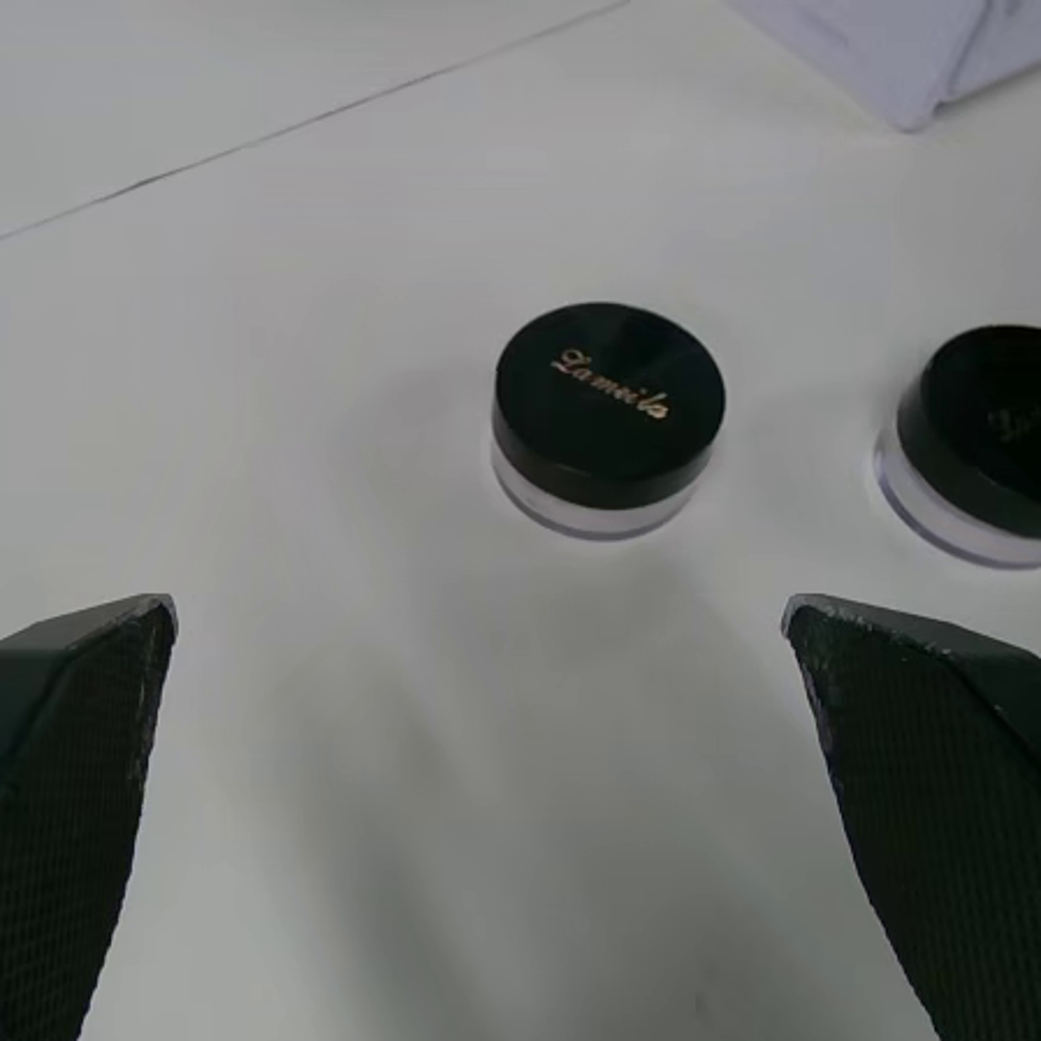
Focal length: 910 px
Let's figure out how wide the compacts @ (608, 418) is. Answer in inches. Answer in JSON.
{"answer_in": 2.0}
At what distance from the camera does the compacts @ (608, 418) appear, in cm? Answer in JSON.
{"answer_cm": 20.2}
